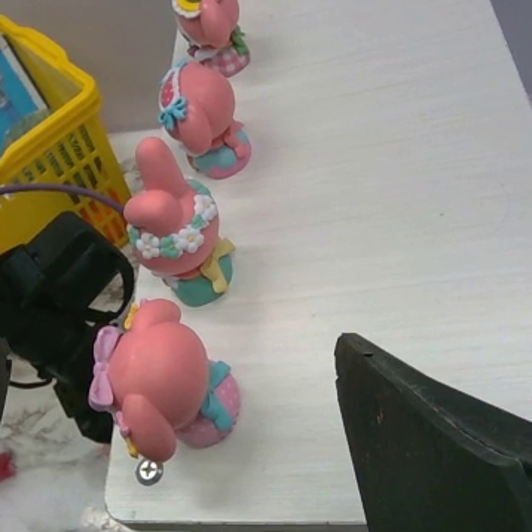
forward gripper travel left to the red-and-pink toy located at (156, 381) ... 2 cm
